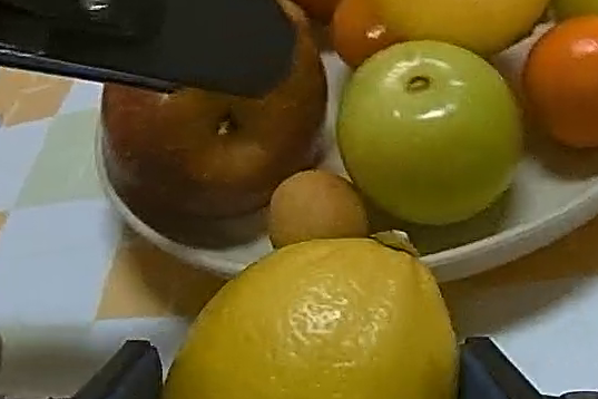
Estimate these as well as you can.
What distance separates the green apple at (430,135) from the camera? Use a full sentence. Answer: The distance between the lens and the green apple at (430,135) is 0.197 m.
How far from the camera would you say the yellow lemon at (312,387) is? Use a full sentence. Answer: Seen from the camera, the yellow lemon at (312,387) lies at a depth of 0.120 m.
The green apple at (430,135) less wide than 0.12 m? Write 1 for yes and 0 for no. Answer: 1
